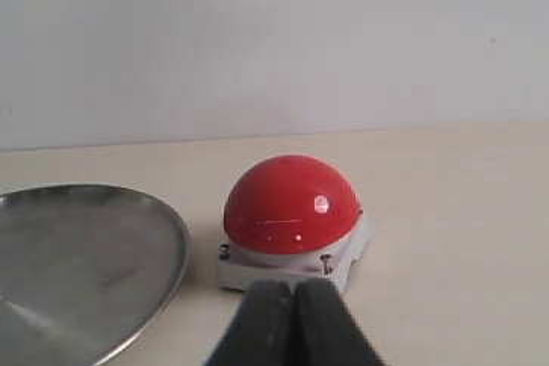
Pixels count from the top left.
Prompt: Give me the fingertip distance to the red button.
Response: 14 inches.

